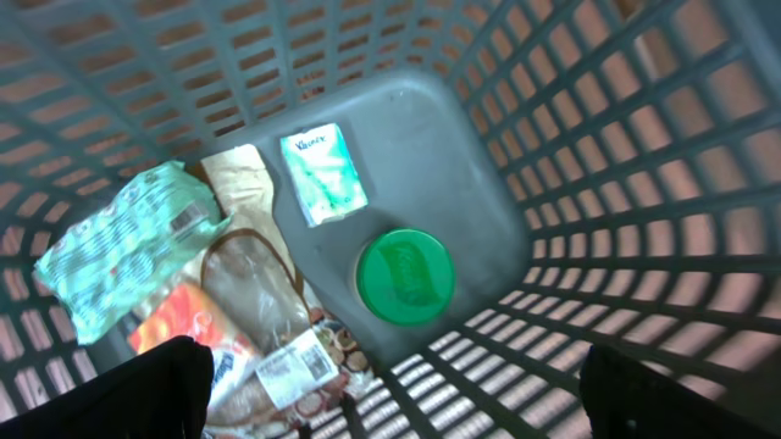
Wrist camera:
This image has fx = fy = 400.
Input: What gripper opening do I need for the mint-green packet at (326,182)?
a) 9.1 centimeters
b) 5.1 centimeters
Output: b) 5.1 centimeters
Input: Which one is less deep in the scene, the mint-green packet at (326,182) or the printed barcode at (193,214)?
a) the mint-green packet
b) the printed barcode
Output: b) the printed barcode
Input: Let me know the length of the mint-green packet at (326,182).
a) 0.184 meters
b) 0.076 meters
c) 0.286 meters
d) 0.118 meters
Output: b) 0.076 meters
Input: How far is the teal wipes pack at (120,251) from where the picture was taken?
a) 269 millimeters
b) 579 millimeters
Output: a) 269 millimeters
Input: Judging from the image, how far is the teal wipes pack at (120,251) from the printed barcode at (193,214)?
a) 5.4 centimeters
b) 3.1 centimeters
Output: a) 5.4 centimeters
